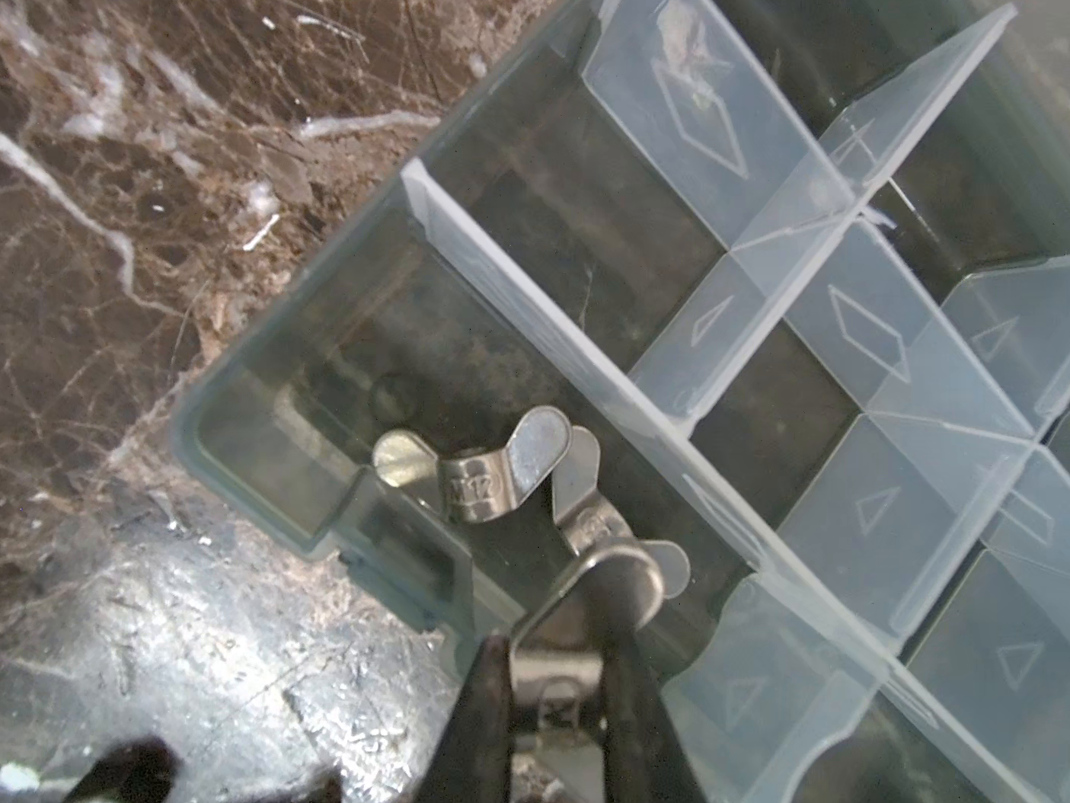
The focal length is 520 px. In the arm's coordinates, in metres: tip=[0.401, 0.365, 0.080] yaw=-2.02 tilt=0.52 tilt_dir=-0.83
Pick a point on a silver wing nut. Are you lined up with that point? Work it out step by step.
Silver wing nut: pixel (618, 580)
Going straight down, the gripper lands at: (559, 663)
Error right in the picture ≈ 0.009 m
Error up in the picture ≈ 0.016 m
Picture right, in the arm's axes = (cos(yaw), sin(yaw)) = (cos(-2.02), sin(-2.02)) = (-0.434, -0.901)
Picture up, in the arm's axes = (-sin(yaw), cos(yaw)) = (0.901, -0.434)
Move = error right × picture right + error up × picture up = 0.009 × (-0.434, -0.901) + 0.016 × (0.901, -0.434) = (0.011, -0.015) m
Goal = tip + move = (0.401, 0.365) + (0.011, -0.015) = (0.412, 0.350) m
Length of the move = √(0.011² + (-0.015)²) = 0.019 m
Lined up (within 0.02 m)? 0.019 < 0.02, so yes
